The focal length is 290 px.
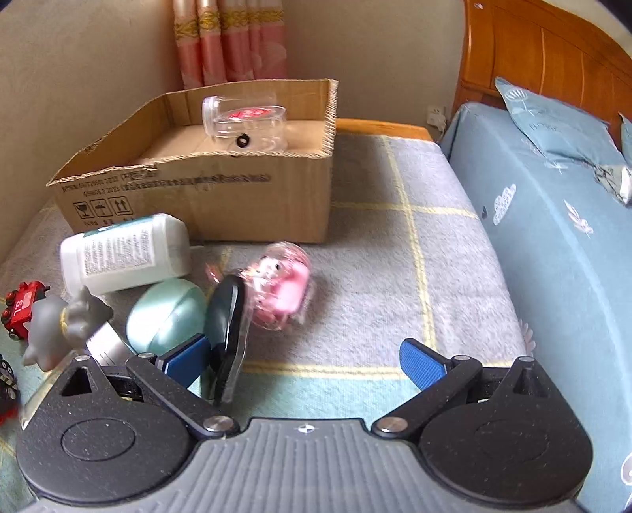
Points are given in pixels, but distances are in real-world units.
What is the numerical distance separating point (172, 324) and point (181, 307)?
1.2 centimetres

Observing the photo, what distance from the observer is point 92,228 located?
0.717ft

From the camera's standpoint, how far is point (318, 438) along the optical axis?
0.05m

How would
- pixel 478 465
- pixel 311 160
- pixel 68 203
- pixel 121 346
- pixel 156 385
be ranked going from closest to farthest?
pixel 478 465
pixel 156 385
pixel 121 346
pixel 311 160
pixel 68 203

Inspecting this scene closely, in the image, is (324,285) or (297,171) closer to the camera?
(297,171)

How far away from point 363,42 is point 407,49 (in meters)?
0.19

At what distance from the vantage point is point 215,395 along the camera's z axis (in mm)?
129

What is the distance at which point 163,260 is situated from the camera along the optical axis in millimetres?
158

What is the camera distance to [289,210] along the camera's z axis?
196 millimetres

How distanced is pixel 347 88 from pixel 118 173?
124.8cm

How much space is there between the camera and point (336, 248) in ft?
0.73

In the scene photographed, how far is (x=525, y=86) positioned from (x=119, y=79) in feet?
4.45

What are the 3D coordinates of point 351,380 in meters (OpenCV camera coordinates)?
(0.025, 0.061, 0.156)

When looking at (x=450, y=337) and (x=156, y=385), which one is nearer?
(x=156, y=385)

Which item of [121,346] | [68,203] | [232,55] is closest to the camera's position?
[121,346]

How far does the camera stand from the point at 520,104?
72.0 centimetres

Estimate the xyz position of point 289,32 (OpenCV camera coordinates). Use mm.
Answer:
(-76, -1014, 944)

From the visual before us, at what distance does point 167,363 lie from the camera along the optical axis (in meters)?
0.09

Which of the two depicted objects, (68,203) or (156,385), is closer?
(156,385)

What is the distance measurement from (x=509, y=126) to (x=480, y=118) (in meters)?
0.12

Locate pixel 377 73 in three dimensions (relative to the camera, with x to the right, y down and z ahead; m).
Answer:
(0.305, -0.865, 1.048)

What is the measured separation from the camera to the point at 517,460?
37 mm

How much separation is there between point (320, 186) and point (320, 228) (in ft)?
0.12
